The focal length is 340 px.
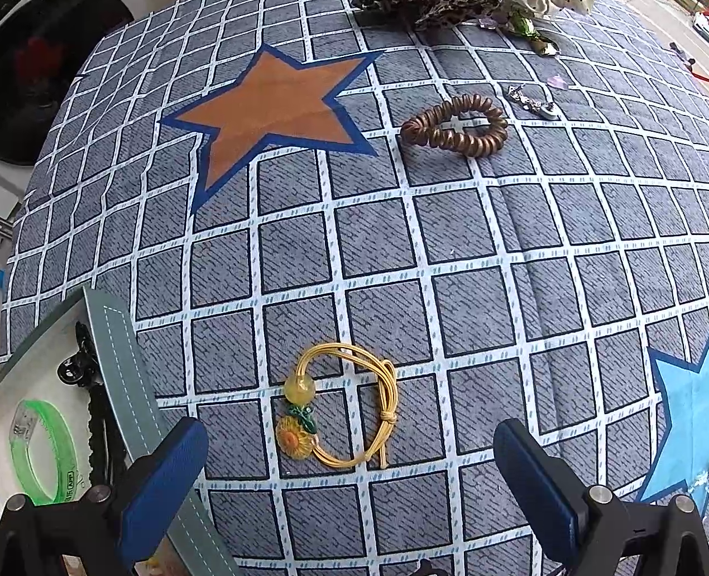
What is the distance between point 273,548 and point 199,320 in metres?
0.120

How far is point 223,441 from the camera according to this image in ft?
0.469

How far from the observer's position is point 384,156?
6.99 inches

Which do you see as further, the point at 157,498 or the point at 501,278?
the point at 501,278

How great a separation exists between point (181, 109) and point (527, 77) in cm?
25.3

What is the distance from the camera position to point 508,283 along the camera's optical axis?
0.496 ft

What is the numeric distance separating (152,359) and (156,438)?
0.044 m

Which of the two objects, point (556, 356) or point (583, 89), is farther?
point (583, 89)

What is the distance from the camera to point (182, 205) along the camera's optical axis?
0.184 meters

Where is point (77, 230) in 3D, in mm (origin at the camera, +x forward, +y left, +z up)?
(195, 207, 50)

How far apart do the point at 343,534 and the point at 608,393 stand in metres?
0.145

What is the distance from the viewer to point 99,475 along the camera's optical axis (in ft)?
0.429

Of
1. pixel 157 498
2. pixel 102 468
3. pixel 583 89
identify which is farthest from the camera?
pixel 583 89

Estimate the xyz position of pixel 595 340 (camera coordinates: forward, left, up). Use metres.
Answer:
(0.139, -0.120, -0.023)

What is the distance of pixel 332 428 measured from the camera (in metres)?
0.141

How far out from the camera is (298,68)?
0.210 meters

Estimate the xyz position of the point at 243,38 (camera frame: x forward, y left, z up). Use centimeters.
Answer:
(23.4, 9.5, 22.3)

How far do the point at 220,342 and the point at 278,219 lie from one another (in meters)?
0.068

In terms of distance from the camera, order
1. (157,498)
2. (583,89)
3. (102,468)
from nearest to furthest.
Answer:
(157,498)
(102,468)
(583,89)

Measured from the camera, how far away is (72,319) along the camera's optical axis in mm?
146

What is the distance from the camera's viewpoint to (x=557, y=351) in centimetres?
14.0

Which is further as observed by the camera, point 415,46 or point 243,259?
point 415,46

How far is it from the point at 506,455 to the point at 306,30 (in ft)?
1.025
